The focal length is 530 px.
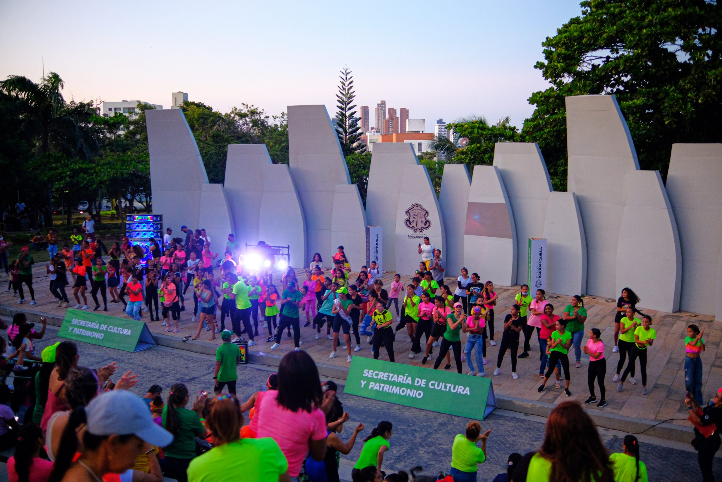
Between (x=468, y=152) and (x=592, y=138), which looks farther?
(x=468, y=152)

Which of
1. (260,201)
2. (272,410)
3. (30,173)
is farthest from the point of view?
(30,173)

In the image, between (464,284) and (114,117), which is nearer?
(464,284)

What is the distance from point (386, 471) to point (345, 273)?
6.19 meters

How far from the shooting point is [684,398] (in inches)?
358

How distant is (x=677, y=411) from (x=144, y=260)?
54.7ft

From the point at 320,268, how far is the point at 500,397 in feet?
18.5

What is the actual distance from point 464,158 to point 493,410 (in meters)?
17.2

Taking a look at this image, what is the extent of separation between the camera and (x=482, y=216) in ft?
56.8

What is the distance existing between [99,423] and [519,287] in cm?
1582

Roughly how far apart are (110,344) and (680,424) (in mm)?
11605

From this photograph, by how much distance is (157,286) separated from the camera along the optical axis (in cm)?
1427

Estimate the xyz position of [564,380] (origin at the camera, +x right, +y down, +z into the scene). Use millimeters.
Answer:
(3724, 2549, 9758)

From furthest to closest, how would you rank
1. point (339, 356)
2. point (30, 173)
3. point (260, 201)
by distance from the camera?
point (30, 173), point (260, 201), point (339, 356)

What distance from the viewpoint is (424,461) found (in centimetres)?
734

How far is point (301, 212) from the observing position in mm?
19969

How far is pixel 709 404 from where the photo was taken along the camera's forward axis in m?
6.62

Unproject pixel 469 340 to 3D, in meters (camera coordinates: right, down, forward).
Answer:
(2.02, 1.85, 9.90)

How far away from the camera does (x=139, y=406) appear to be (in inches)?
97.3

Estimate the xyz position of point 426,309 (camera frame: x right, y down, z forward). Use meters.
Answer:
(1.31, 1.37, 10.70)

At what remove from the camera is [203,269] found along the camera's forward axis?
13.6 m

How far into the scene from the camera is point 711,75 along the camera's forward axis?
54.5 feet
